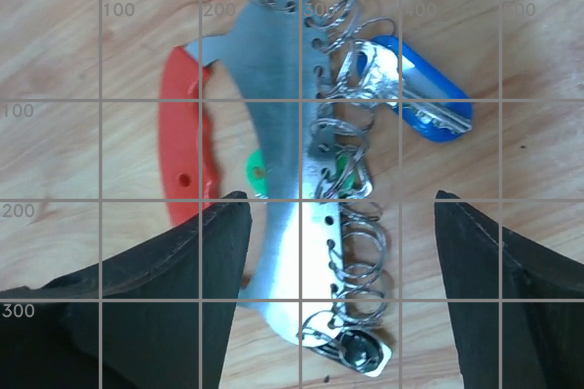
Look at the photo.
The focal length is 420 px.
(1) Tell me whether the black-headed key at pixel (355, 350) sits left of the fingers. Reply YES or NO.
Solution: NO
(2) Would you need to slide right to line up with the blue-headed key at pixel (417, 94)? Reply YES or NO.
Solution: YES
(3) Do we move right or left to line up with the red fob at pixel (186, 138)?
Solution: left
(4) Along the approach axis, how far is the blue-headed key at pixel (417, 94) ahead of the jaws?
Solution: 3.0 cm
